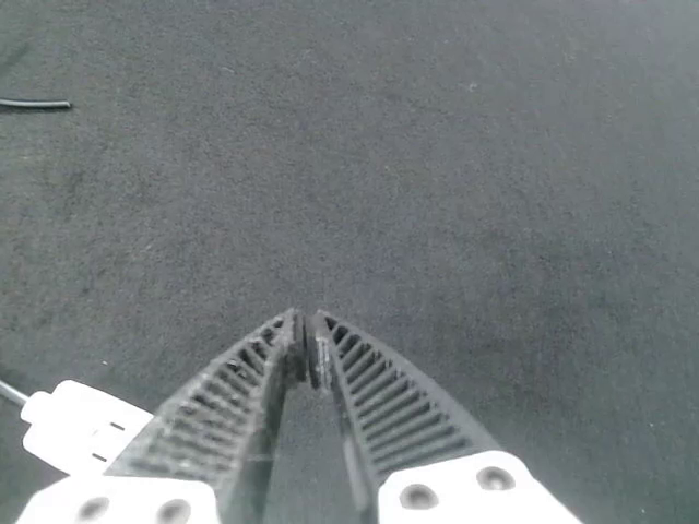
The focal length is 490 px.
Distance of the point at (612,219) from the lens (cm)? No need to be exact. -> 28 cm
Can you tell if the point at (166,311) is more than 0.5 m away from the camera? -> Nope
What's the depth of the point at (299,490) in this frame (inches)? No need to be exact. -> 8 in
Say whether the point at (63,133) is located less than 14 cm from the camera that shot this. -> Nope
